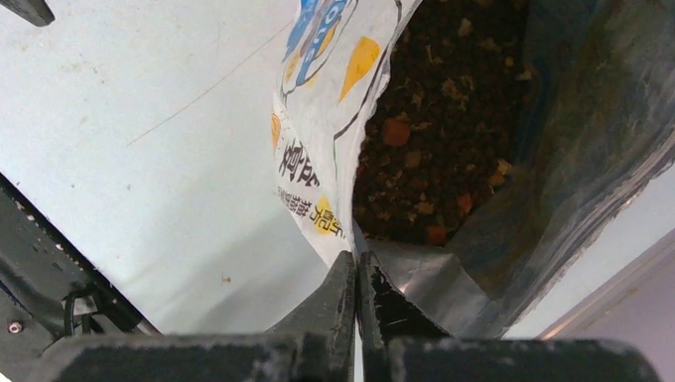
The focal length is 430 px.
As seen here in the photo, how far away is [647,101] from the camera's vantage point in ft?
0.48

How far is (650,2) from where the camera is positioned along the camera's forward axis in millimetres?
160

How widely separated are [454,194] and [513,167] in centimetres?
5.3

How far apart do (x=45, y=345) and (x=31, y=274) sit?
0.224 feet

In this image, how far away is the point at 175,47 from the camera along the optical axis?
37.7 cm

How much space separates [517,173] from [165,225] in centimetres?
30.7

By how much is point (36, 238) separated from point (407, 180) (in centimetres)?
33.3

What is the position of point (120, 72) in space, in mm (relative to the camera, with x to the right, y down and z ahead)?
(-184, -100, 374)

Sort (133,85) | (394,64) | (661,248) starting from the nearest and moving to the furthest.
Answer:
(394,64) → (133,85) → (661,248)

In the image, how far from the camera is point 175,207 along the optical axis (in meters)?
0.40

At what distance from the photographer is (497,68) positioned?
10.93 inches

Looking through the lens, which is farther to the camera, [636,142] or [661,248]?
[661,248]

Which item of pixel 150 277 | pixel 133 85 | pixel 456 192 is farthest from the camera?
pixel 150 277

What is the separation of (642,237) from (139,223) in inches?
21.73

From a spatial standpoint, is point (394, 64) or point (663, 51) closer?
point (663, 51)

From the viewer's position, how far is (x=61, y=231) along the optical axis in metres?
0.39

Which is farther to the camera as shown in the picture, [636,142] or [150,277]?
[150,277]

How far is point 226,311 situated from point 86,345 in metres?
0.41

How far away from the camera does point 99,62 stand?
0.37 metres

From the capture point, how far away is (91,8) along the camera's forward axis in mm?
363

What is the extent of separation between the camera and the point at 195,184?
1.308ft

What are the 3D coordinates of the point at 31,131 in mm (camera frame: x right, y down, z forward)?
(-257, -50, 371)

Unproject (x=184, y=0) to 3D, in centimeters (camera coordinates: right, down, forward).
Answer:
(-12.9, -16.1, 37.1)
